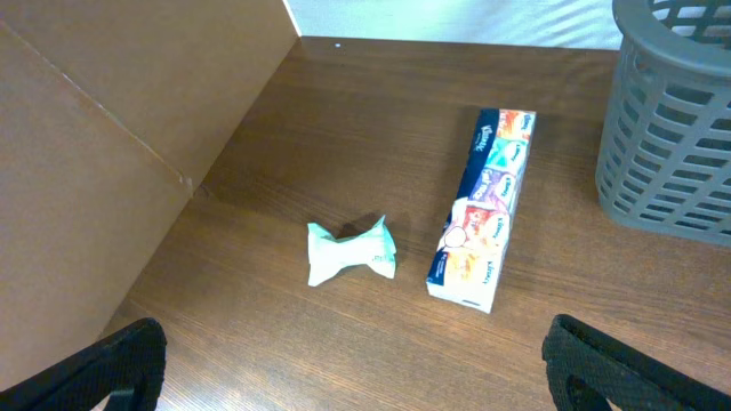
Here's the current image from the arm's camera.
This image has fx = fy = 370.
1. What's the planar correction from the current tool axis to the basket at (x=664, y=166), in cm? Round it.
Right: 25 centimetres, down: 3 centimetres
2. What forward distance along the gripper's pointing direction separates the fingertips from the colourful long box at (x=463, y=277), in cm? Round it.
26 centimetres
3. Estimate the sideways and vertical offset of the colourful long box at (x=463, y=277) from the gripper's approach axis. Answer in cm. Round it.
Right: 11 centimetres, down: 18 centimetres
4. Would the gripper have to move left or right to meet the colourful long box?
Right
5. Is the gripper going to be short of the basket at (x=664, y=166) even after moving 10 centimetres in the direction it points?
Yes
